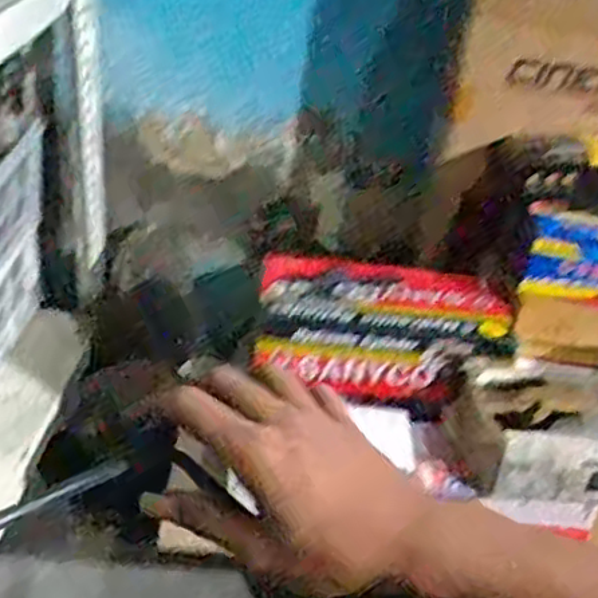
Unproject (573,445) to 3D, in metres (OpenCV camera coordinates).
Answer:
(0.247, 0.132, 0.738)

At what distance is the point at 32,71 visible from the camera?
1077 millimetres

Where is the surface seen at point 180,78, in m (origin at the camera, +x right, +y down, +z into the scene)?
(-0.150, -0.277, 1.107)

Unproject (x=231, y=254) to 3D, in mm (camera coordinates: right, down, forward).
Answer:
(-96, -62, 1211)

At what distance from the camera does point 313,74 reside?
1.061 m

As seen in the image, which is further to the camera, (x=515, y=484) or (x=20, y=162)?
(x=20, y=162)

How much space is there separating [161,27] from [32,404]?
19.33 inches

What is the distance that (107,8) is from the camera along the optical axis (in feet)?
3.530

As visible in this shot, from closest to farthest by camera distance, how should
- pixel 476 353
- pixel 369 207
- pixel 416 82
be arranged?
pixel 476 353
pixel 416 82
pixel 369 207

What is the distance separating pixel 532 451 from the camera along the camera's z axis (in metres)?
0.733

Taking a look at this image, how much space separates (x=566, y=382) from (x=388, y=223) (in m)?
0.379

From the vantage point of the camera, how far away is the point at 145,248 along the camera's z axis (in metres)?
1.211

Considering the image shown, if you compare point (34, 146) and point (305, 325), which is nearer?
point (305, 325)

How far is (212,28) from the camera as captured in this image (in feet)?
3.520

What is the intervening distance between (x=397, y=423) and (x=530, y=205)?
275 mm

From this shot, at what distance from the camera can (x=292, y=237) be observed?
1180mm

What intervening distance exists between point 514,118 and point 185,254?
19.34 inches

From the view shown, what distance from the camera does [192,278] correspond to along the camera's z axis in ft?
4.023

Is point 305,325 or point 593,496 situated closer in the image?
point 593,496

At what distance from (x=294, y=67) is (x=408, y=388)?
0.449 m

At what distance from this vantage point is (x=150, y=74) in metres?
1.109

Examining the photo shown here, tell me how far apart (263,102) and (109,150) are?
0.223 metres

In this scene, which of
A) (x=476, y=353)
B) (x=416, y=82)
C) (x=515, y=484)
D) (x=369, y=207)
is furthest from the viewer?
(x=369, y=207)
